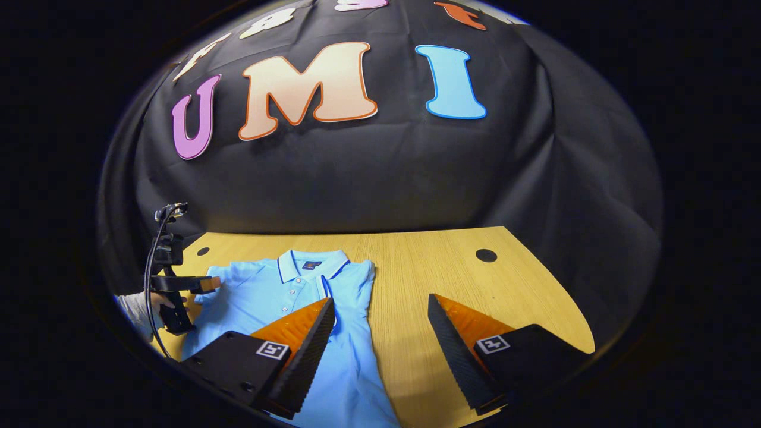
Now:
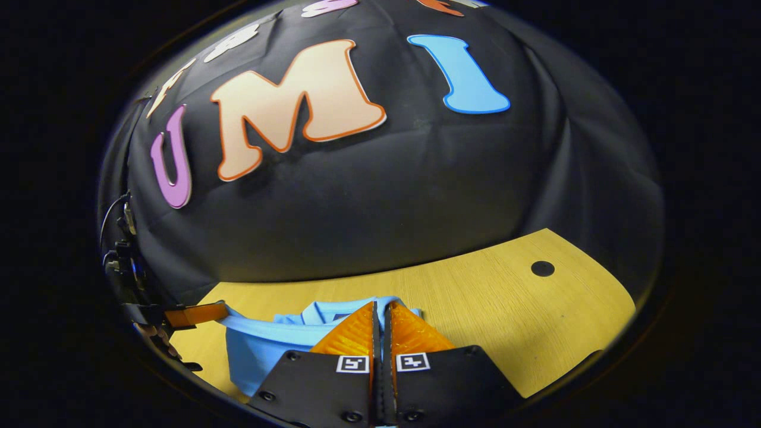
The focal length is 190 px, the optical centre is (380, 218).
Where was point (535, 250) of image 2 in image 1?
[484, 240]
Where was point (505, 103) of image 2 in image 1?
[481, 112]
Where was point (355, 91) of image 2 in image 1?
[359, 87]
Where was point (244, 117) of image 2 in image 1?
[268, 94]
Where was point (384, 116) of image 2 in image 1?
[375, 110]
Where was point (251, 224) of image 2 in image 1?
[252, 180]
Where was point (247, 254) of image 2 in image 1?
[242, 206]
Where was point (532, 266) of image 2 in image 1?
[477, 252]
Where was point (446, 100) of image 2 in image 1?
[428, 103]
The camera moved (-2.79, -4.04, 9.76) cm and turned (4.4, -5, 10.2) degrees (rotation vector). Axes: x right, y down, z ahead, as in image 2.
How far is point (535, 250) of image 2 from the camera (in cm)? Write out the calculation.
Match in image 1: (484, 240)
Lens distortion: too large to triangulate
Estimated depth ≈ 32.9 cm
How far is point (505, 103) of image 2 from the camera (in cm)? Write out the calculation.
Match in image 1: (481, 112)
Lens distortion: too large to triangulate
Estimated depth ≈ 26.9 cm
